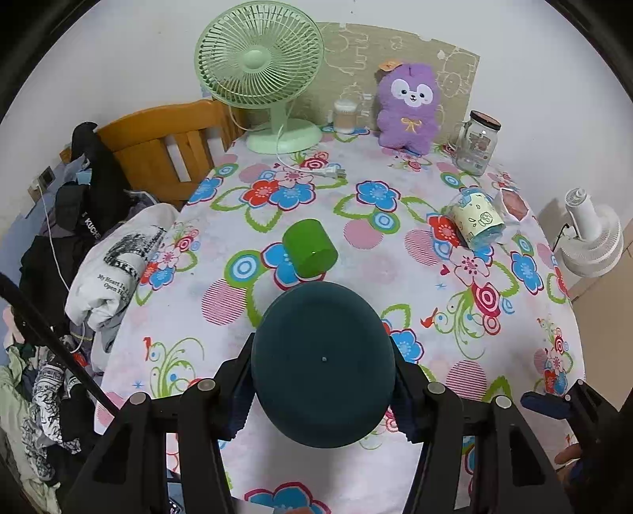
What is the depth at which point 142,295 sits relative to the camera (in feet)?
0.876

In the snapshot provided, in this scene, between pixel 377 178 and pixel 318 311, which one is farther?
pixel 377 178

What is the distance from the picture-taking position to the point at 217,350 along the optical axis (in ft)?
0.771

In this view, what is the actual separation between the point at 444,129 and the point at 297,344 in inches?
25.56

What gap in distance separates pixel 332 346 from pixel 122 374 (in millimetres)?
291

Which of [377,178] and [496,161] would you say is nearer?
[377,178]

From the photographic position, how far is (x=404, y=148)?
473 millimetres

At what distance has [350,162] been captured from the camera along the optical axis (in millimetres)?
426

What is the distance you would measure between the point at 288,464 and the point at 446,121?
0.720m

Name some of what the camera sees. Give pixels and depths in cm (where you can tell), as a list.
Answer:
- clear patterned cup (477,219)
- green cup (311,246): 25.0 cm
- green fan (260,67)
- dark teal cup (322,363): 7.9 cm

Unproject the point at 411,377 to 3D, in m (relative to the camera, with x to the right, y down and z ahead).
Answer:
(0.035, 0.039, 0.082)

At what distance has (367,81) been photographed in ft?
1.381

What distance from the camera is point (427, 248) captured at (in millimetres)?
309

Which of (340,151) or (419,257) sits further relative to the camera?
(340,151)

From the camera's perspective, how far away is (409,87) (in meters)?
0.364

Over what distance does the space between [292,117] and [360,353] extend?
2.073 feet

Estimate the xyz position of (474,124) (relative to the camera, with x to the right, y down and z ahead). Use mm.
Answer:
(319, -312, 350)

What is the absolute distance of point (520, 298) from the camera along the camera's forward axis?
0.865ft
